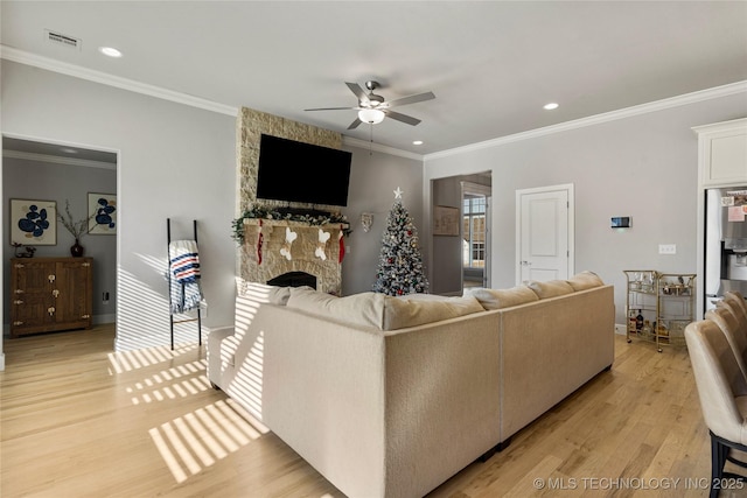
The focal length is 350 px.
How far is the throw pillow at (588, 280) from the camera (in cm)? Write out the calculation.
Edges: (569, 284), (600, 277)
Real span ≈ 28.8 cm
Span in the image = √((600 − 569)² + (284 − 277)²) = 32 px
Distance = focal length × real span / span in the image = 350 × 28.8 / 32 = 315.0 cm
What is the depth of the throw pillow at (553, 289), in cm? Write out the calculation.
Edges: (529, 288), (572, 287)
Real span ≈ 33.1 cm
Span in the image = √((572 − 529)² + (288 − 287)²) = 43 px
Distance = focal length × real span / span in the image = 350 × 33.1 / 43 = 269.4 cm
